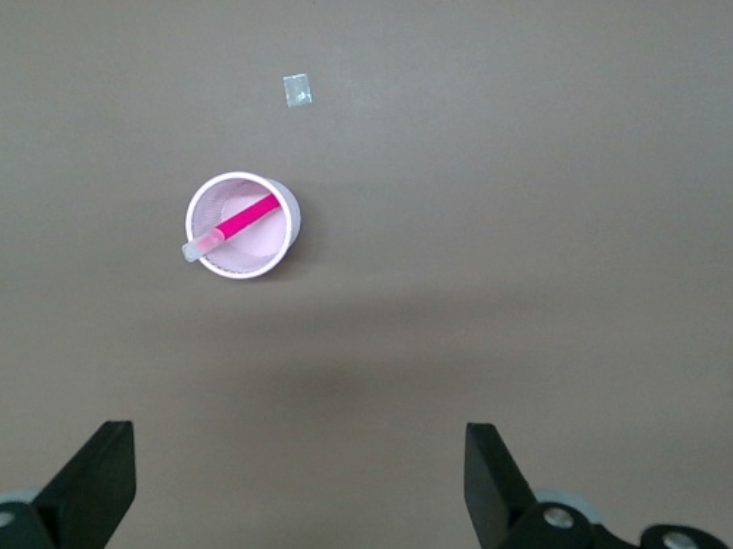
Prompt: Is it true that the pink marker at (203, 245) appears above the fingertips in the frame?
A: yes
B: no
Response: A

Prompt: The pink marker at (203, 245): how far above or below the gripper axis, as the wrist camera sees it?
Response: 1.6 centimetres up

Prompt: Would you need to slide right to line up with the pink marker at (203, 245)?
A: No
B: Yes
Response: A

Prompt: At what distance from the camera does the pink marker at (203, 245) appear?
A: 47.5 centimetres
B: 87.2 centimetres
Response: A

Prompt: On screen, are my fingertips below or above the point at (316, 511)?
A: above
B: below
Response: A

